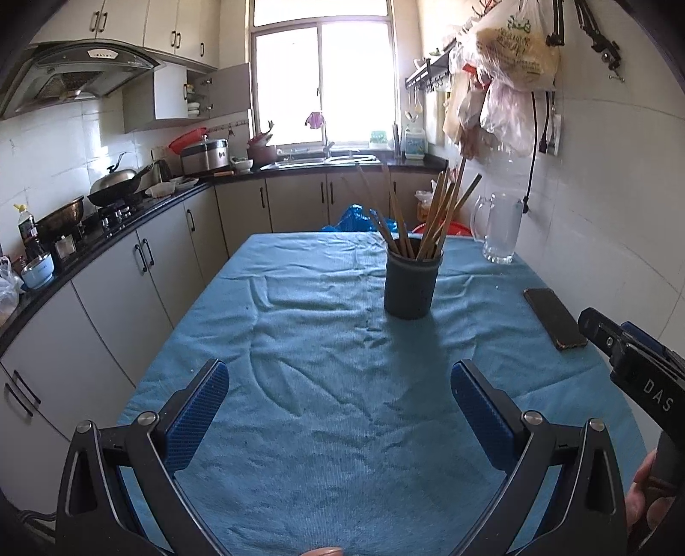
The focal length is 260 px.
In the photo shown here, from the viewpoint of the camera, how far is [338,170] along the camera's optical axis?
141.2 centimetres

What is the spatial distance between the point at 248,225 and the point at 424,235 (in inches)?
57.73

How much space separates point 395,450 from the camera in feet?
0.707

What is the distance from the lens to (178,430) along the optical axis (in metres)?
0.064

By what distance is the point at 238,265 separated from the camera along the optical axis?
0.541 metres

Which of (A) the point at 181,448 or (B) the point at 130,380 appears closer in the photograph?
(A) the point at 181,448

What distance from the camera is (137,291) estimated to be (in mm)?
854

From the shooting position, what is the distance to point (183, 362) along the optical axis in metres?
0.305

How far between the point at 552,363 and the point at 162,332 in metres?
1.370

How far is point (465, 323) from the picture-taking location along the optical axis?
1.206ft

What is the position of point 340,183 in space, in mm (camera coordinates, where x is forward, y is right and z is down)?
(1451, -4, -588)

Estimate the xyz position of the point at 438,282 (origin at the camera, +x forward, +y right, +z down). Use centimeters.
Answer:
(46.3, 18.0, -0.4)

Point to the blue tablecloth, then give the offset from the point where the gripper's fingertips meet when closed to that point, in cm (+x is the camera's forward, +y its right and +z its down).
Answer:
(299, 385), offset (15.9, -4.8, 8.2)

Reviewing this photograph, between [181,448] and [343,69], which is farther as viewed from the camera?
[343,69]

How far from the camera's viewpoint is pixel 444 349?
0.328m

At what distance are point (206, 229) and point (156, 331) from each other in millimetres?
703

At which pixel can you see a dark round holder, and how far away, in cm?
[412, 284], 35.0 cm

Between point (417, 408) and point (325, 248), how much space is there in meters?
0.422

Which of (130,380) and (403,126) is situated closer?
(130,380)
